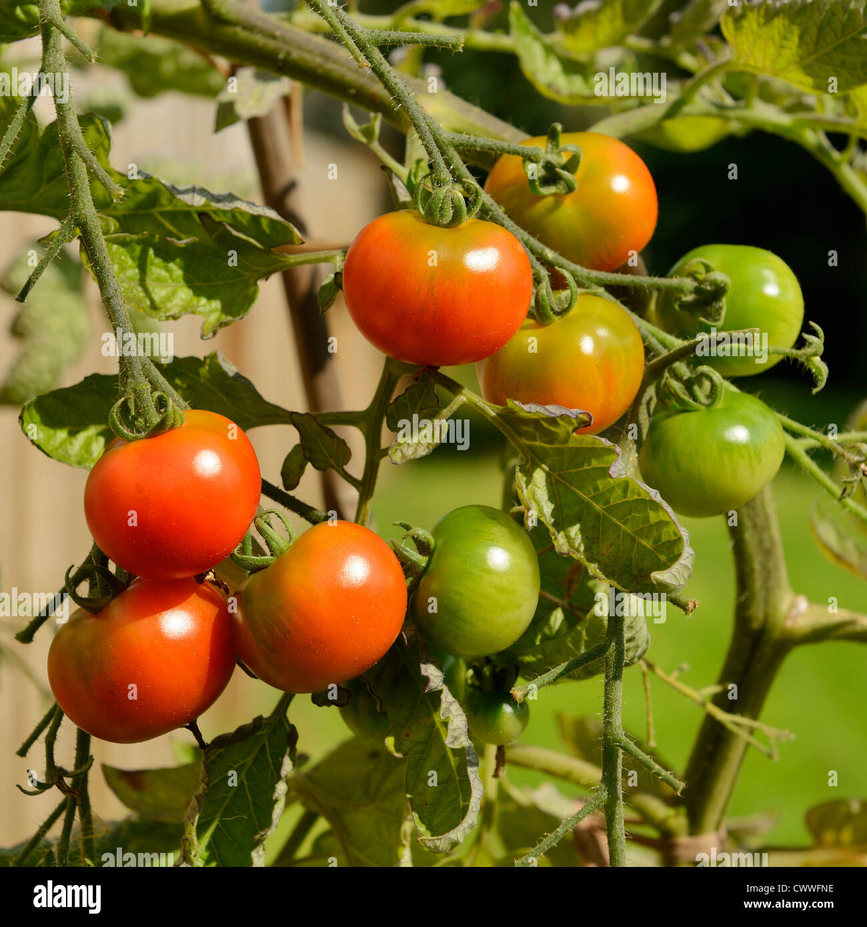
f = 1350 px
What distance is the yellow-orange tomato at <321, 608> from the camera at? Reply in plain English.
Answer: The yellow-orange tomato at <321, 608> lies at roughly 15.3 inches from the camera.
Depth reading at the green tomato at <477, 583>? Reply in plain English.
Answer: Looking through the camera, the green tomato at <477, 583> is about 16.3 inches away.
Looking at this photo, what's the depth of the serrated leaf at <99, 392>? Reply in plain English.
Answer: The serrated leaf at <99, 392> is at a depth of 17.9 inches.
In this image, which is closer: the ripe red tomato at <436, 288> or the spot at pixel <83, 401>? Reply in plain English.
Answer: Of the spot at pixel <83, 401> and the ripe red tomato at <436, 288>, the one nearer the lens is the ripe red tomato at <436, 288>.
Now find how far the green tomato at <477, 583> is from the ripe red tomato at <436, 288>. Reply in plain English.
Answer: The Euclidean distance from the ripe red tomato at <436, 288> to the green tomato at <477, 583> measures 3.6 inches.
